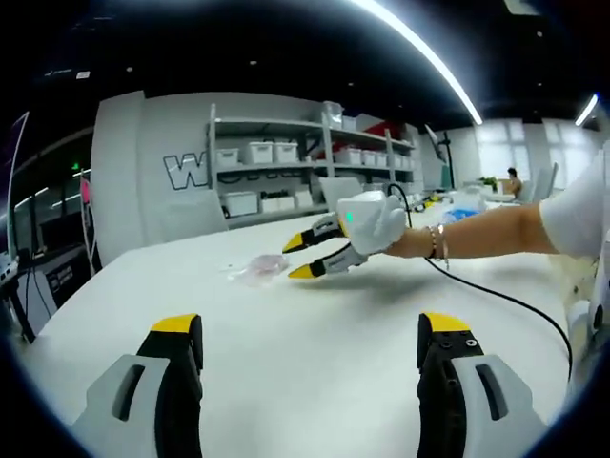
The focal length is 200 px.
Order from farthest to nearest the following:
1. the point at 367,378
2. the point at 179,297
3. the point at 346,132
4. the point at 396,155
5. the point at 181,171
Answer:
1. the point at 396,155
2. the point at 346,132
3. the point at 181,171
4. the point at 179,297
5. the point at 367,378

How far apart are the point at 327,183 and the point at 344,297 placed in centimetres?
133.7

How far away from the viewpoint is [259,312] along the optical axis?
266mm

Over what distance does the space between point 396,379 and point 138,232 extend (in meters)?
2.681

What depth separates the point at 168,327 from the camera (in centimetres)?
8.0

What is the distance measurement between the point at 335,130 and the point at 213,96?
1.849 metres

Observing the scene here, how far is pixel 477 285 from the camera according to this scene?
0.220 metres

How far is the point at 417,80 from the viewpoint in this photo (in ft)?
7.963

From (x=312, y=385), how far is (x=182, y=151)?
9.037 feet

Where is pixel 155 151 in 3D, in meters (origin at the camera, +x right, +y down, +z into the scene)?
(-1.919, -0.995, 1.842)

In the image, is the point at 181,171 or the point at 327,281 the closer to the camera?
the point at 327,281

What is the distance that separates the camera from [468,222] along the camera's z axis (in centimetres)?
25.5

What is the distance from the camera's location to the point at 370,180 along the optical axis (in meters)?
3.489

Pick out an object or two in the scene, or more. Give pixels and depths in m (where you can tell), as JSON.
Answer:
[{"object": "white table", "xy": [315, 353], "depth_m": 0.178}, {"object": "black cable", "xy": [498, 294]}, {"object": "small clear resealable bag", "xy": [255, 270]}]

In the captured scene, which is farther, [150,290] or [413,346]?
[150,290]

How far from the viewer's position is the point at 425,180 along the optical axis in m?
4.437

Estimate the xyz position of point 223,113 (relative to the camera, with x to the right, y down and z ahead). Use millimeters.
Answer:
(-1200, -1646, 2298)

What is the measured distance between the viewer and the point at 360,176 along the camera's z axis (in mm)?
3356
